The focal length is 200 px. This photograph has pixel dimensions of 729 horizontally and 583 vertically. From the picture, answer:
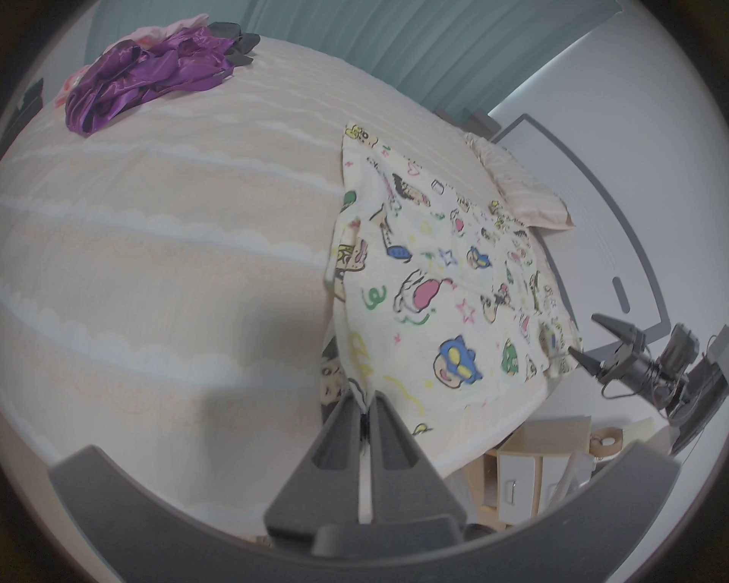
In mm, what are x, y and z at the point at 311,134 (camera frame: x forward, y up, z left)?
(183, 180, 60)

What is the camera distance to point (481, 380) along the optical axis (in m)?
0.14

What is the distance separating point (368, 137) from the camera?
0.21 metres

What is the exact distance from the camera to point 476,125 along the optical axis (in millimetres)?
1088

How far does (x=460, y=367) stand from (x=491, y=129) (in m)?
1.73

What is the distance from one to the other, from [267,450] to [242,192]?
160mm

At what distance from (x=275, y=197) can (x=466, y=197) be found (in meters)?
0.38

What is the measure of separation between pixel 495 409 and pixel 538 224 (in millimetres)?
884

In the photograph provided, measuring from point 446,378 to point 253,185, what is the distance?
0.649 feet

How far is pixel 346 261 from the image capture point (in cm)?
12.4

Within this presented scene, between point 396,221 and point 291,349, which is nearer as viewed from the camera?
point 291,349

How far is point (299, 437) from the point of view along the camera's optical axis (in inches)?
3.24

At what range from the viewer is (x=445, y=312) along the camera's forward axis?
15.0 centimetres

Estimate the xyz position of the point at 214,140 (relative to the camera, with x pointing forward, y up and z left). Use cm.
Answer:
(12.0, 13.4, 13.2)

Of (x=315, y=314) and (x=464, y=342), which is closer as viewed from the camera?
(x=315, y=314)

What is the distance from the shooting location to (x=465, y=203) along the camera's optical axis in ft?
1.01

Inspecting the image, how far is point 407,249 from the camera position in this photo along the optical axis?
16.4 cm

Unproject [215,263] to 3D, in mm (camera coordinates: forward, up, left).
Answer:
(94, 16, 83)

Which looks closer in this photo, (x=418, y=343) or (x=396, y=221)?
(x=418, y=343)

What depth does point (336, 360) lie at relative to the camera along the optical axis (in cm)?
10.2

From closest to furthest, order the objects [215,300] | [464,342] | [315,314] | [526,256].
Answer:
1. [215,300]
2. [315,314]
3. [464,342]
4. [526,256]

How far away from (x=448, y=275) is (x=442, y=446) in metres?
0.15

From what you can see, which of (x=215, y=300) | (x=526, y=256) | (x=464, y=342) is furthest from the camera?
(x=526, y=256)
